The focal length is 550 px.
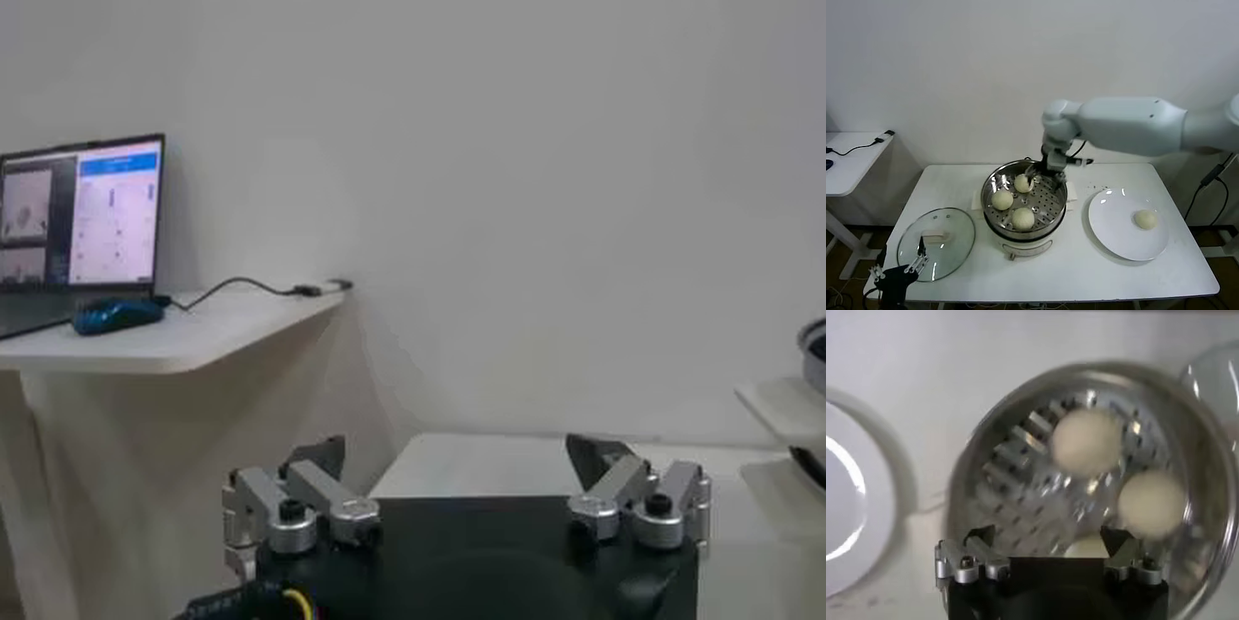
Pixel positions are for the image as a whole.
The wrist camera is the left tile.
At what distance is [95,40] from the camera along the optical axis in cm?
88.6

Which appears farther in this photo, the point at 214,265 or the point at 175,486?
the point at 175,486

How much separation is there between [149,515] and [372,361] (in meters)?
0.562

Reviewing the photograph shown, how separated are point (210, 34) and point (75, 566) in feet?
3.431

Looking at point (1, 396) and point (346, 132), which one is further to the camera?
point (1, 396)

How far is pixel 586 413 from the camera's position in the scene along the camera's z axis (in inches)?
28.40

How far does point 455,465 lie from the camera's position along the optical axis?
0.687 m

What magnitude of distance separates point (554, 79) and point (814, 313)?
40.4 centimetres

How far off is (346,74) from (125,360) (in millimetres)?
471

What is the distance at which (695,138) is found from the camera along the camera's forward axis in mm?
617

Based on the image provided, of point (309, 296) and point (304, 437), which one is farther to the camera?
point (304, 437)

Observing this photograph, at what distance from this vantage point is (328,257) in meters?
0.811

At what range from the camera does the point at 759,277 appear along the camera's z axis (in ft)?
2.034

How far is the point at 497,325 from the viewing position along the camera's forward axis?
741 mm

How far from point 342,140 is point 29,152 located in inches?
22.93

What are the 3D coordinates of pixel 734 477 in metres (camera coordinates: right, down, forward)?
(0.356, 0.185, 0.595)

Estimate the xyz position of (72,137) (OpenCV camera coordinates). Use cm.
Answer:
(-57.0, -28.9, 93.9)

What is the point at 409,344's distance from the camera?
79.0 cm

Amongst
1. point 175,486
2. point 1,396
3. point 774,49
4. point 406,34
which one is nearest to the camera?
point 774,49

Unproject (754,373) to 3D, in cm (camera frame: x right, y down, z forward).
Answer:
(40.7, 7.5, 64.1)

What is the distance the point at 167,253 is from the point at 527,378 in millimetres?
608

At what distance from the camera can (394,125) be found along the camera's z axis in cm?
74.2

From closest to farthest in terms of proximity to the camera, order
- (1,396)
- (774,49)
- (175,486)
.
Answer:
(774,49) < (1,396) < (175,486)
